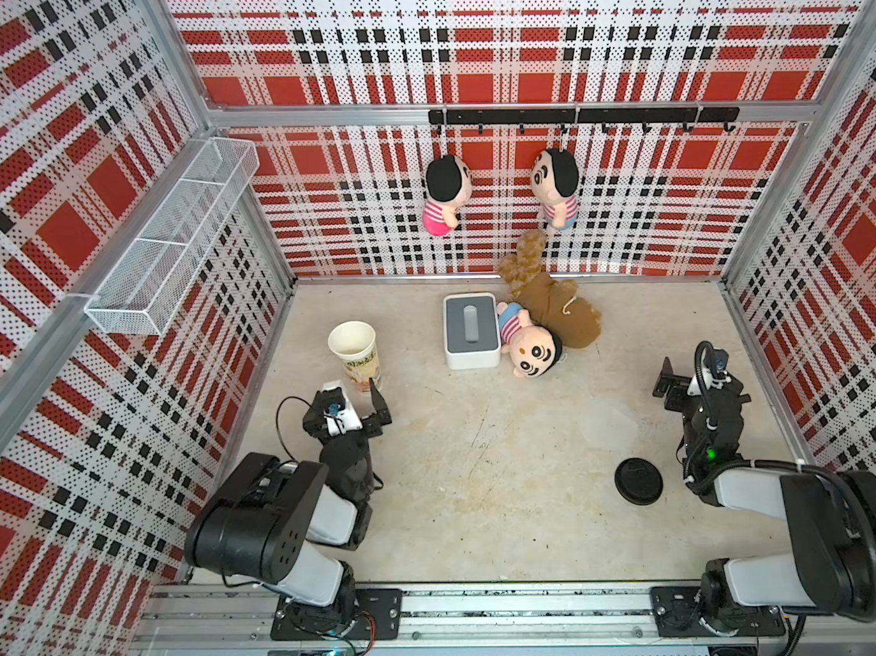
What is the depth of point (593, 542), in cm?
83.0
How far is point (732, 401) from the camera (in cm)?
69.9
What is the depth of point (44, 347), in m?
0.569
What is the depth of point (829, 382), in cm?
92.6
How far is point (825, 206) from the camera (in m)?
0.934
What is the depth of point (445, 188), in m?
0.968
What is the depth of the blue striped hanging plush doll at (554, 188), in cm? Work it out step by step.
Actual size ≈ 16.1 cm
Opposite edges: (554, 148), (554, 228)
Size in the image = 228 − 148 = 80 px
Focal length ≈ 470 px
Distance from the camera = focal length × actual size ÷ size in the image = 470 × 16.1 ÷ 80 = 94.6 cm
